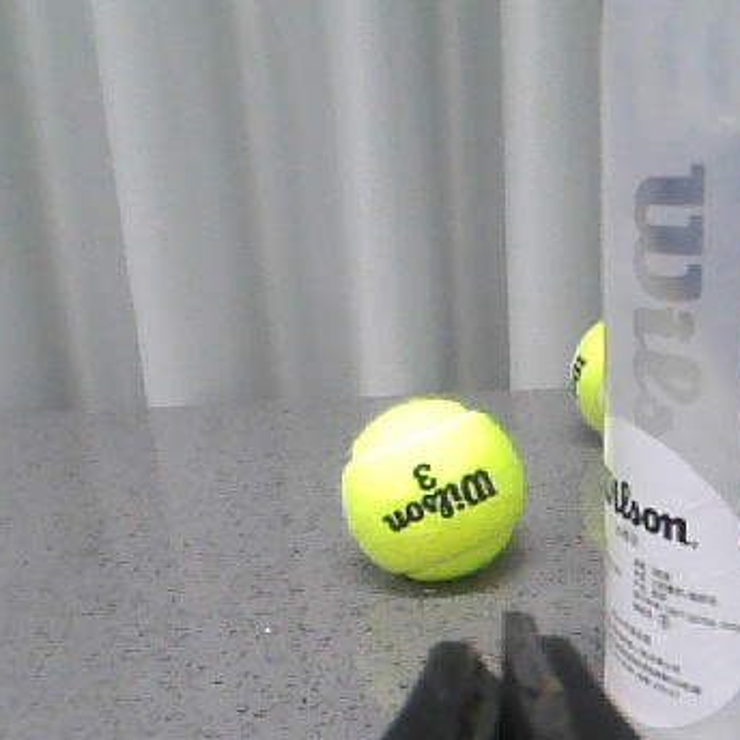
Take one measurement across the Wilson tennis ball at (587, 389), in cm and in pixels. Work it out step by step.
Real span ~ 4.5 cm
Edge pixels: (587, 332), (587, 420)
Apparent span = 420 - 332 = 88 px
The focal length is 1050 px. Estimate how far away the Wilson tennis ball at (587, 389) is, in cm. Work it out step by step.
Distance = focal length * real span / apparent span = 1050 * 4.5 / 88 = 53.7 cm
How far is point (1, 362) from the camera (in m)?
0.656
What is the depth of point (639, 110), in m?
0.195
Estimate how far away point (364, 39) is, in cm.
58.7
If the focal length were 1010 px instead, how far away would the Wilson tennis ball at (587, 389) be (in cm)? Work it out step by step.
Distance = focal length * real span / apparent span = 1010 * 4.5 / 88 = 51.6 cm
